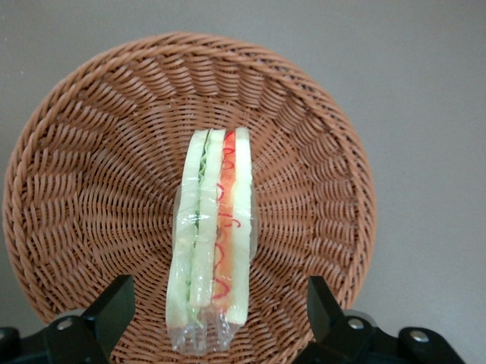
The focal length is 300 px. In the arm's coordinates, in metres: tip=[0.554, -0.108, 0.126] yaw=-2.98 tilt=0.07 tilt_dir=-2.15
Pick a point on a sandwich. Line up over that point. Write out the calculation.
Sandwich: pixel (212, 235)
Spot straight below the gripper: (223, 273)
Gap right in the image ≈ -0.006 m
Gap up in the image ≈ 0.019 m
Image right, in the arm's axes = (cos(yaw), sin(yaw)) = (cos(-2.98), sin(-2.98)) = (-0.987, -0.161)
Image up, in the arm's axes = (-sin(yaw), cos(yaw)) = (0.161, -0.987)
Move = gap right * image right + gap up * image up = -0.006 * (-0.987, -0.161) + 0.019 * (0.161, -0.987) = (0.009, -0.018) m
Target = tip + move = (0.554, -0.108) + (0.009, -0.018) = (0.563, -0.126) m
Length of the move = sqrt(0.009^2 + (-0.018)^2) = 0.02012 m
Lined up before the move (within 0.02 m)? 0.02012 >= 0.02, so no
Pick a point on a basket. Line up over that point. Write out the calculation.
Basket: pixel (92, 189)
Spot straight below the gripper: (223, 273)
Gap right in the image ≈ -0.120 m
Gap up in the image ≈ 0.038 m
Image right, in the arm's axes = (cos(yaw), sin(yaw)) = (cos(-2.98), sin(-2.98)) = (-0.987, -0.161)
Image up, in the arm's axes = (-sin(yaw), cos(yaw)) = (0.161, -0.987)
Move = gap right * image right + gap up * image up = -0.120 * (-0.987, -0.161) + 0.038 * (0.161, -0.987) = (0.125, -0.018) m
Target = tip + move = (0.554, -0.108) + (0.125, -0.018) = (0.679, -0.126) m
Length of the move = sqrt(0.125^2 + (-0.018)^2) = 0.126 m
Lined up before the move (within 0.02 m)? 0.126 >= 0.02, so no
